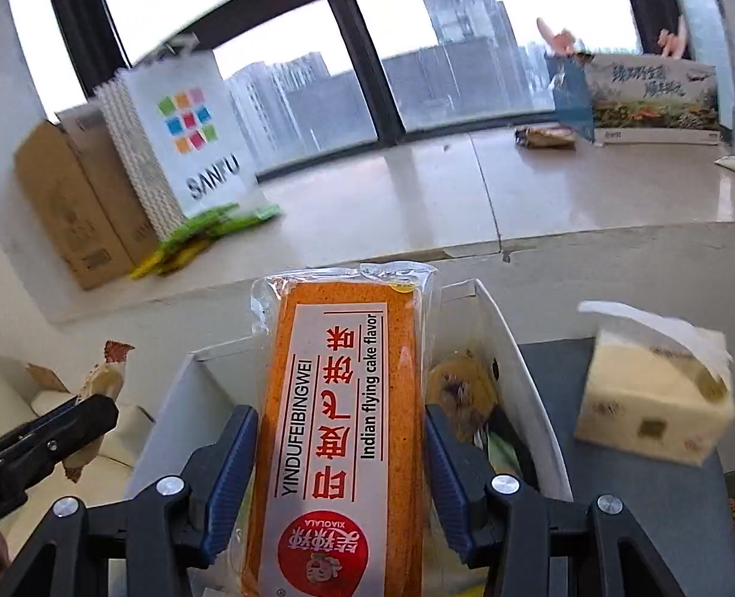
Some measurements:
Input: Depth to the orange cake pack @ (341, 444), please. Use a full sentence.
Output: From the viewpoint of this photo, the orange cake pack @ (341, 444) is 10.5 cm away.
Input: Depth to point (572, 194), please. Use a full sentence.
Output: From the viewpoint of this photo, point (572, 194) is 37.0 cm away.
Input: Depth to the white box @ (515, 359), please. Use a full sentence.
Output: From the viewpoint of this photo, the white box @ (515, 359) is 22.6 cm away.
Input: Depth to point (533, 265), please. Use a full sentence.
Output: From the viewpoint of this photo, point (533, 265) is 33.3 cm away.
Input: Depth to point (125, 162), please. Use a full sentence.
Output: From the viewpoint of this photo, point (125, 162) is 61.7 cm away.
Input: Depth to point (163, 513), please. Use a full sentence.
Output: From the viewpoint of this photo, point (163, 513) is 6.0 cm away.
